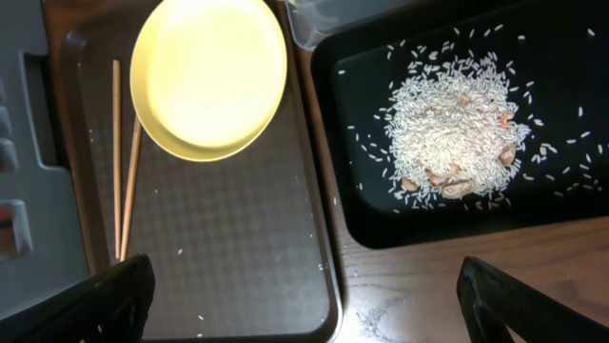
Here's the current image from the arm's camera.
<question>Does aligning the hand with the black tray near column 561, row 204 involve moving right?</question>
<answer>Yes</answer>
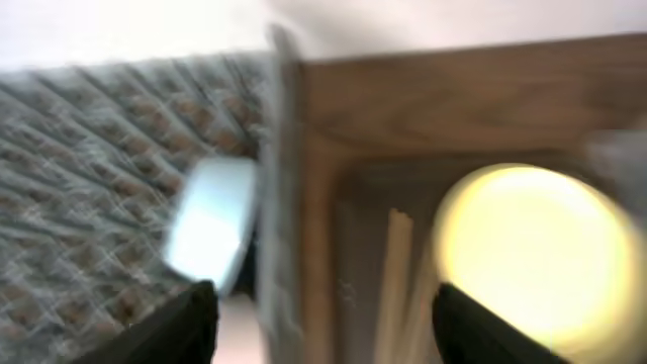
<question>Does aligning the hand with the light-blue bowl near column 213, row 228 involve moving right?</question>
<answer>No</answer>
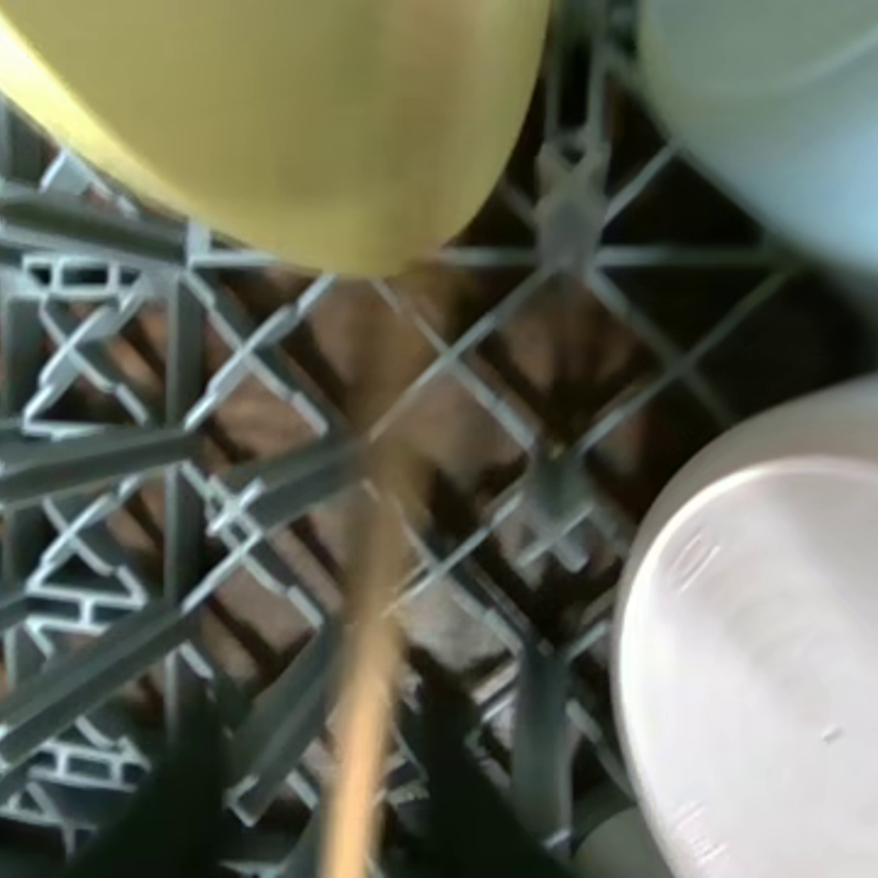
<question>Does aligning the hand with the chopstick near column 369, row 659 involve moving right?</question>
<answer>Yes</answer>
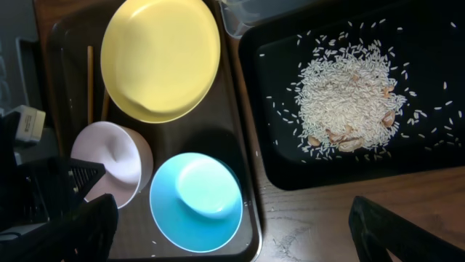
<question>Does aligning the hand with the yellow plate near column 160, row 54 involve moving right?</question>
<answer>No</answer>
